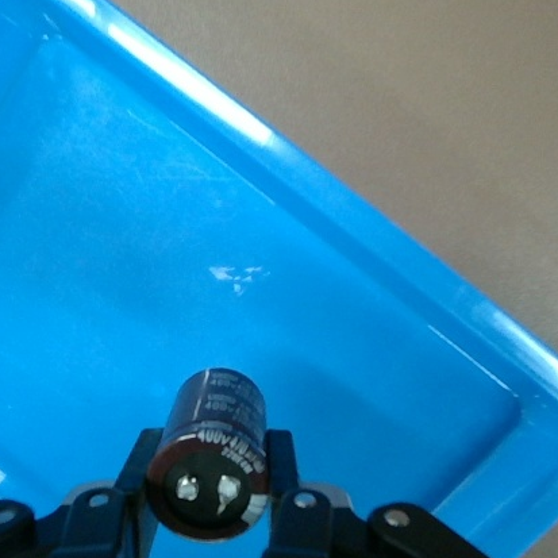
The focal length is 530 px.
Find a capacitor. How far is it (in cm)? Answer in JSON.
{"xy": [208, 491], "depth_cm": 12.5}
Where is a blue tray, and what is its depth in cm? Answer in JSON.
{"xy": [68, 229], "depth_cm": 25.5}
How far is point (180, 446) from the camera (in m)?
0.124
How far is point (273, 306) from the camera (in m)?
0.251
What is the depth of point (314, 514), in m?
0.113
